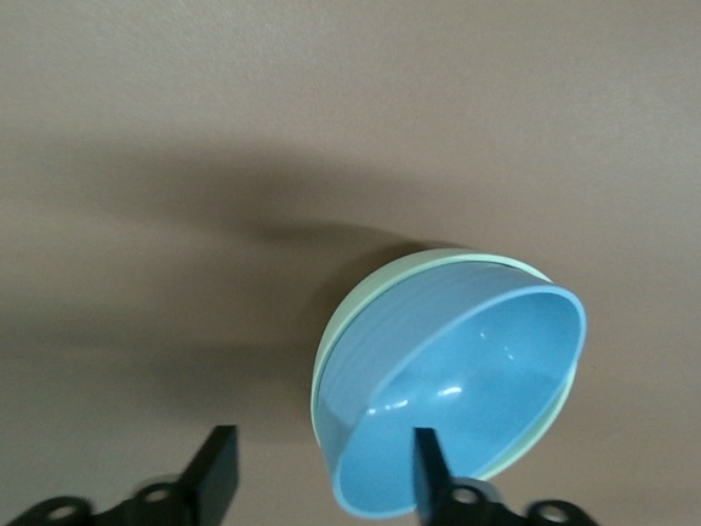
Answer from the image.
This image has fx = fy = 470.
Question: Does pixel (x=98, y=92) fall at a range of less than 10 cm from the camera?
Answer: No

Question: What's the range from the camera to pixel (x=382, y=469)? Answer in a sentence.
Answer: Seen from the camera, pixel (x=382, y=469) lies at a depth of 22.7 cm.

Question: Need depth of the green bowl seen at (x=442, y=259) from the camera. Answer in a sentence.
Answer: The estimated depth of the green bowl seen at (x=442, y=259) from the camera is 21.4 cm.

Question: Along the viewing direction, how far away is the blue bowl seen at (x=472, y=388)? Answer in a sentence.
Answer: The distance from the camera to the blue bowl seen at (x=472, y=388) is 25.4 cm.

